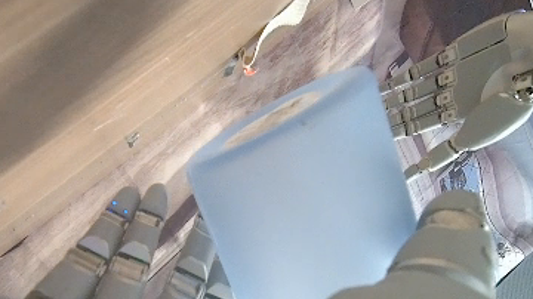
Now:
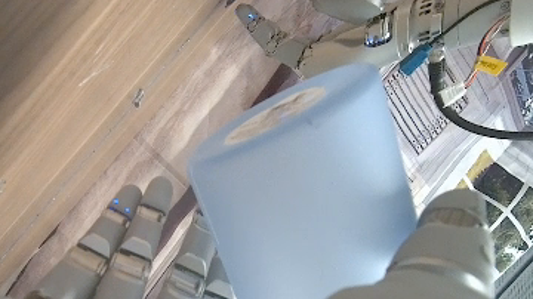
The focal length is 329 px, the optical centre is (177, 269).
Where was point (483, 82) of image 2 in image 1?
[419, 182]
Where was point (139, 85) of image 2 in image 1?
[137, 129]
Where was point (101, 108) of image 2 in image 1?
[101, 146]
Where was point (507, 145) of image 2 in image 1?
hidden
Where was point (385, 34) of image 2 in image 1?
hidden
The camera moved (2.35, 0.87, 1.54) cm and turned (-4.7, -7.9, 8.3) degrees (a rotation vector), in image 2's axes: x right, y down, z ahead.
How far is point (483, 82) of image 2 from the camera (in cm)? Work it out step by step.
Match in image 1: (419, 182)
Lens distortion: small, but non-square pixels can throw off triangulation
Depth by eye ~ 72.7 cm
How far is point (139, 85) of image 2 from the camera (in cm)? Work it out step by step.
Match in image 1: (137, 129)
Lens distortion: small, but non-square pixels can throw off triangulation
Depth by eye ~ 36.6 cm
